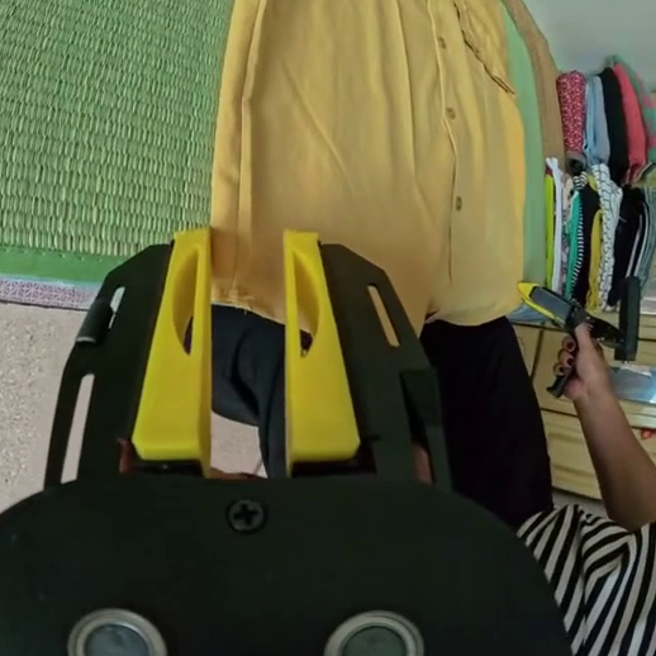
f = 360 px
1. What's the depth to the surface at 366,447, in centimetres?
It's roughly 7.2 cm from the lens.
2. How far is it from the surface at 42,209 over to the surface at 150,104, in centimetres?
About 7.3 cm.
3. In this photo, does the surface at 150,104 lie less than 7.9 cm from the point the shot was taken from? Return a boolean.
False
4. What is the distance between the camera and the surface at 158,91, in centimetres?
The surface at 158,91 sits about 13.1 cm away.
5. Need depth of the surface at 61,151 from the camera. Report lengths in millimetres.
107 mm or so.
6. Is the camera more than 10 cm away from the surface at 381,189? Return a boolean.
True
